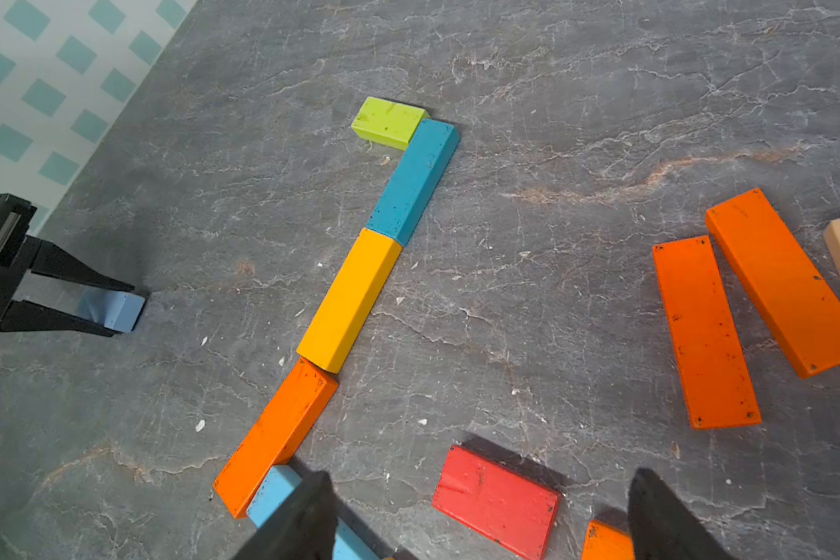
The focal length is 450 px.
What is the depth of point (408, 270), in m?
0.313
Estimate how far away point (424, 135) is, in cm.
33.5
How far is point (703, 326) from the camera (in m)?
0.226
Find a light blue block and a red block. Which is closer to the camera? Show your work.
Light blue block: pixel (406, 196), depth: about 31.9 cm
Red block: pixel (495, 501), depth: about 22.5 cm
Compare the depths: 22.5 < 31.9
Closer: red block
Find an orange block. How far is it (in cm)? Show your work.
Location: (815, 329)
Edges: (755, 304), (813, 265)
Apparent size = sqrt((813 - 755)^2 + (304 - 265)^2) = 70 px
Actual size: about 3.3 cm
Distance from the camera = focal length * actual size / apparent size = 450 * 3.3 / 70 = 21.2 cm
